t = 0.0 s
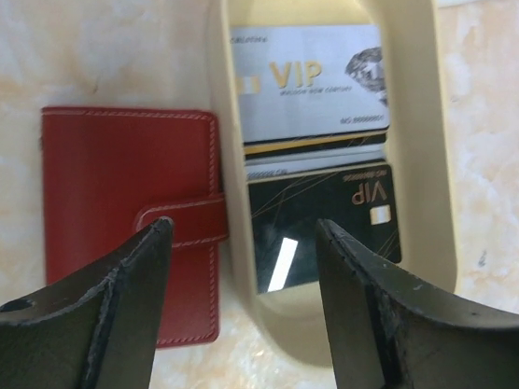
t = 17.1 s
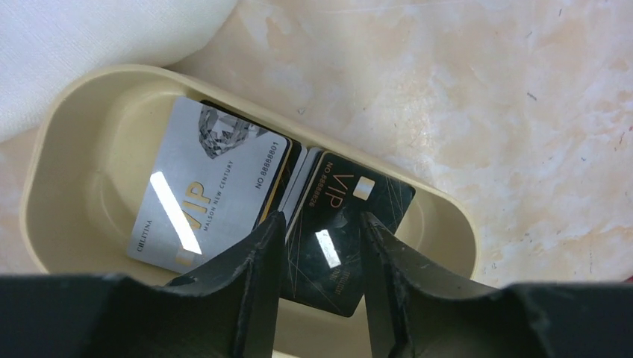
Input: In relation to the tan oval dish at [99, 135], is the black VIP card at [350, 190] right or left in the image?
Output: Right
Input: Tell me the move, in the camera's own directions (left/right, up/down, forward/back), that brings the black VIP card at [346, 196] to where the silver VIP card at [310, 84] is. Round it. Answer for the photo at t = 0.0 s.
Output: Left: 1 inch, then up: 2 inches, then back: 0 inches
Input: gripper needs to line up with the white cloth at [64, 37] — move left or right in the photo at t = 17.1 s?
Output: Left
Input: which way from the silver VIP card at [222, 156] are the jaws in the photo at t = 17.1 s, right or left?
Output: Right
